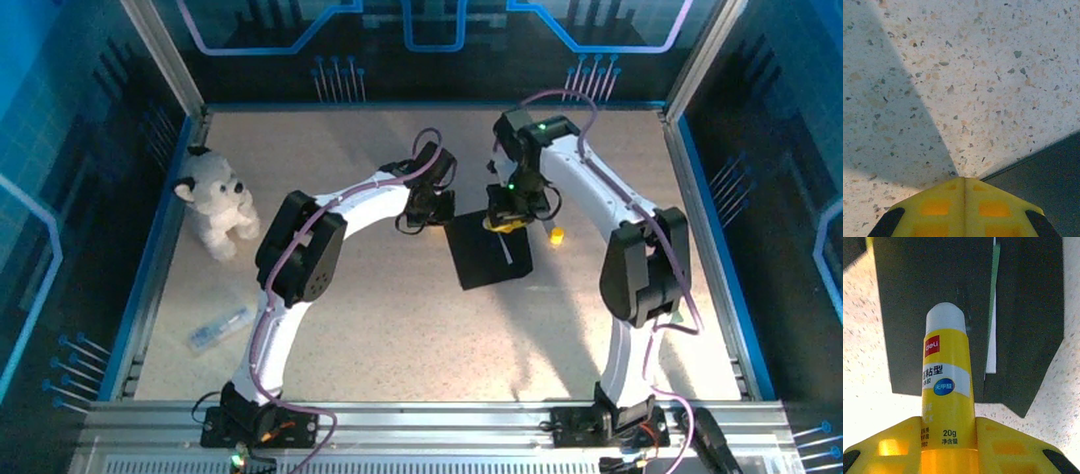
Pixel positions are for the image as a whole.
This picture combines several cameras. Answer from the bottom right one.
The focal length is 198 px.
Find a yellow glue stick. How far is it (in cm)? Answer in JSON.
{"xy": [945, 371], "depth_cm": 8.9}
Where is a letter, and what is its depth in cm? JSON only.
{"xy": [991, 335], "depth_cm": 18.5}
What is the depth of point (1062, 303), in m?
0.16
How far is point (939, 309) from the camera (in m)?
0.11
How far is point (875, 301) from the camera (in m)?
0.19
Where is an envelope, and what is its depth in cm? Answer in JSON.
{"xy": [911, 308], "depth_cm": 18.9}
